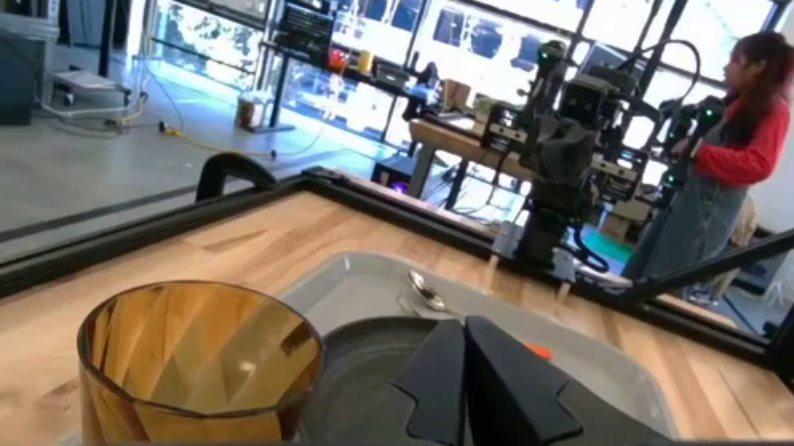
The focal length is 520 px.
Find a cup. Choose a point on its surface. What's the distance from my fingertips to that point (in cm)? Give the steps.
Where the fingertips would meet: pixel (461, 340), depth ≈ 11.0 cm
Cup: pixel (202, 355), depth ≈ 25.2 cm
Forward = object depth - fingertip depth = 25.2 - 11.0 = 14.2 cm
Right of the fingertips ≈ -11.4 cm
Down from the fingertips ≈ 3.2 cm
Distance = √(forward² + right² + down²) = √(14.2² + (-11.4)² + 3.2²) = 18.5 cm
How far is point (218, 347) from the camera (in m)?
0.253
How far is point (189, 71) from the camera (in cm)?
442.3
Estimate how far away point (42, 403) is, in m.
0.286
